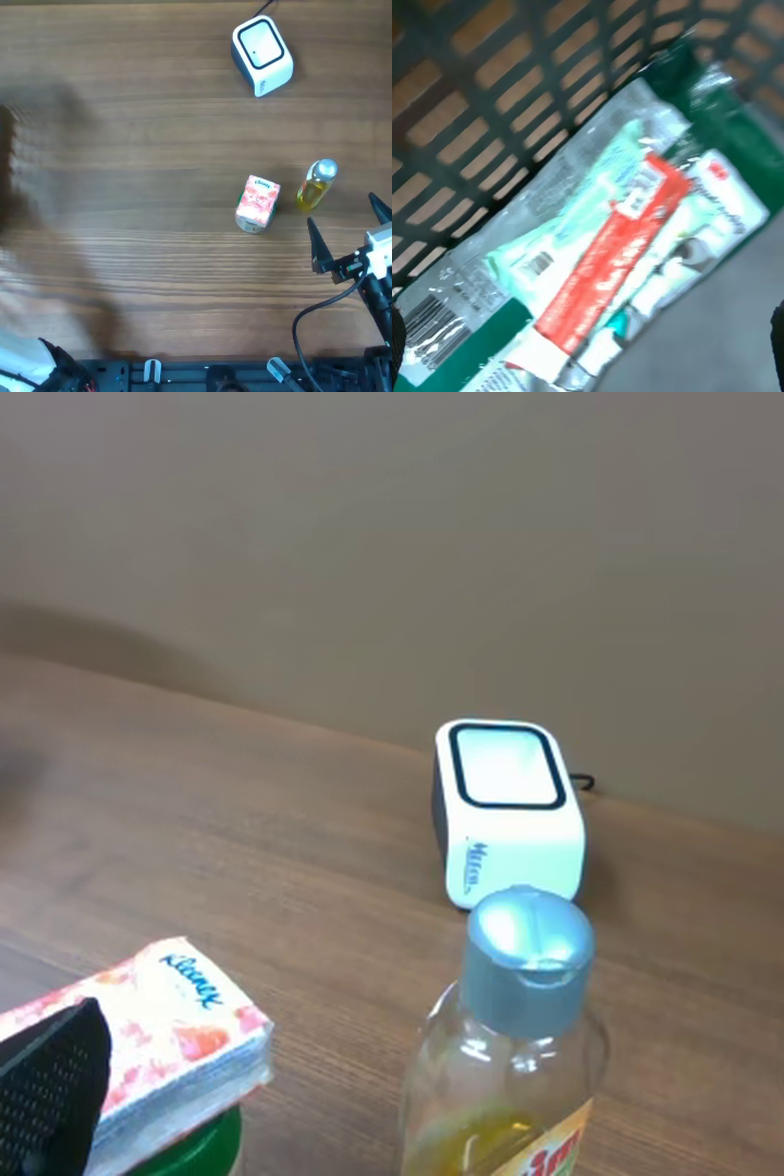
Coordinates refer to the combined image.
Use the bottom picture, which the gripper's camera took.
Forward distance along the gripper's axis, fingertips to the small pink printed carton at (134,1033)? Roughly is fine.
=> 3in
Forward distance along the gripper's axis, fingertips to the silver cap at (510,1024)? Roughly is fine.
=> 2in
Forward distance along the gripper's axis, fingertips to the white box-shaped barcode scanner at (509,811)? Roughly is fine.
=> 13in
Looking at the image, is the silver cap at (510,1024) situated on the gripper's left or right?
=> Right
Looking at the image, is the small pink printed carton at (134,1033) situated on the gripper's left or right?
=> Left
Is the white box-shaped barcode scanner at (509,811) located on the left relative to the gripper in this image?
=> No
